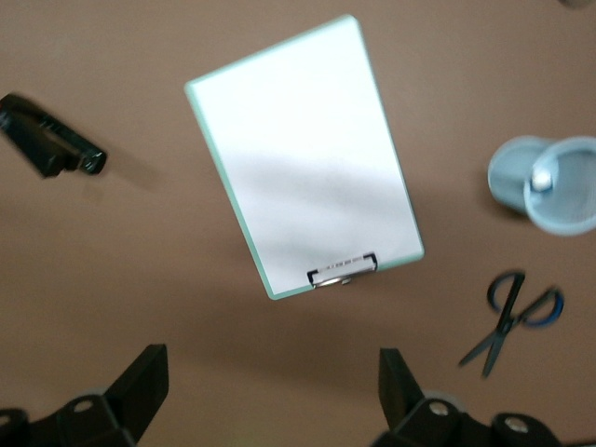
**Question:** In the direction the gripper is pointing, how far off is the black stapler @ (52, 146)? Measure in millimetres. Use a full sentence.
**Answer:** For the fingertips to be even with the black stapler @ (52, 146), the arm must advance 270 mm.

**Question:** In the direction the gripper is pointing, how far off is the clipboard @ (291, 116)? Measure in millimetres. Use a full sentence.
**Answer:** For the fingertips to be even with the clipboard @ (291, 116), the arm must advance 305 mm.

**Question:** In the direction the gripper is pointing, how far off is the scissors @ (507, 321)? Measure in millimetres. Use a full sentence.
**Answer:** For the fingertips to be even with the scissors @ (507, 321), the arm must advance 310 mm.

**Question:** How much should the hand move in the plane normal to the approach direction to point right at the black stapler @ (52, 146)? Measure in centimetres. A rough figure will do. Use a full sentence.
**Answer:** Aligning the claw with the black stapler @ (52, 146) in the end effector's frame takes 27 cm left and 12 cm up.

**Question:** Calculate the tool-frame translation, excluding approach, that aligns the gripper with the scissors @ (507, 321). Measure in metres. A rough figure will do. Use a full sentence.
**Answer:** The sideways and vertical offset from the gripper's axis to the scissors @ (507, 321) is 0.30 m right and 0.11 m down.

